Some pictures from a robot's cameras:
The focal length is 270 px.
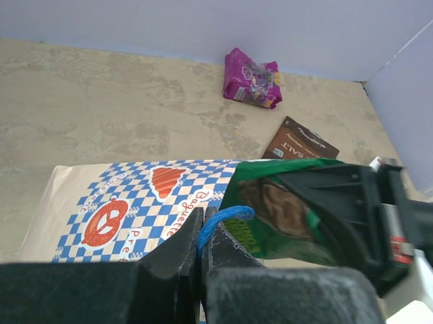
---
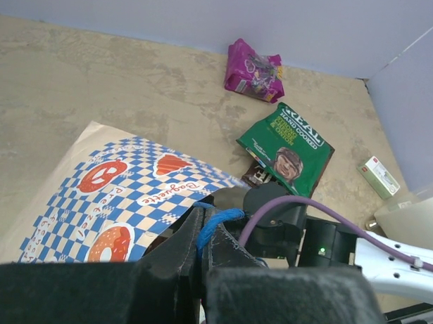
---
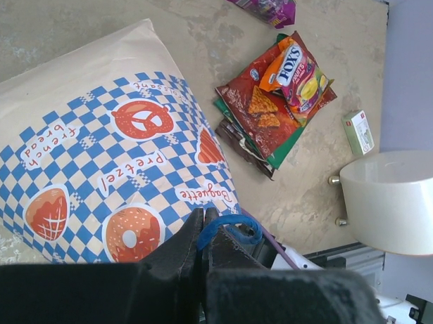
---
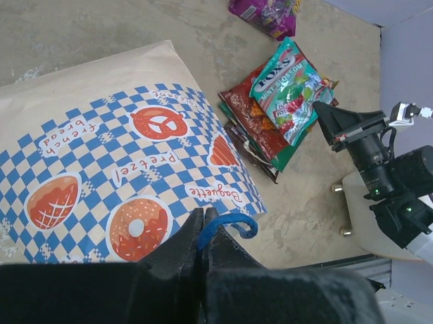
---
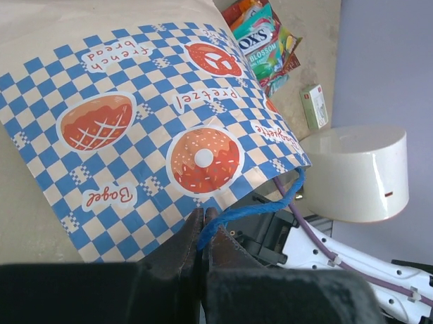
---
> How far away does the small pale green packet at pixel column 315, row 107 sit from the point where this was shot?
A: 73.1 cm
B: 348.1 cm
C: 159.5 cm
A
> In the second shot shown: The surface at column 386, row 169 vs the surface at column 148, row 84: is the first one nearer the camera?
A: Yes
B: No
B
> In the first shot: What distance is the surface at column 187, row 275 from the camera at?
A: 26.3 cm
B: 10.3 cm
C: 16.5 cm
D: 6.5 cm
D
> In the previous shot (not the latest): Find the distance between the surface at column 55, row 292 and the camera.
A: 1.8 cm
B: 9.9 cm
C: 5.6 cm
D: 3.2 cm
D
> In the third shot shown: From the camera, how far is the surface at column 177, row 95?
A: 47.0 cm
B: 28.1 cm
B
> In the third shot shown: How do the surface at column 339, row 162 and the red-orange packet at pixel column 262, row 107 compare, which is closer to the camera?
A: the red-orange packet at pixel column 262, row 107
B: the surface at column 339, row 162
A
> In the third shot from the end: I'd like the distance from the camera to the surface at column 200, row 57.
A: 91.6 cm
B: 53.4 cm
B
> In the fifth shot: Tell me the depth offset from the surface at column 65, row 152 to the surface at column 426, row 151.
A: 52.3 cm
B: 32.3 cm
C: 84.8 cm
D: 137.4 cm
A
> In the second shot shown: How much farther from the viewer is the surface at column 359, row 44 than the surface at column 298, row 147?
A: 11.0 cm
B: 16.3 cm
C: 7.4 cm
B
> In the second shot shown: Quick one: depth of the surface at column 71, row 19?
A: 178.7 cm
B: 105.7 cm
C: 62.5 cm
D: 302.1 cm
C
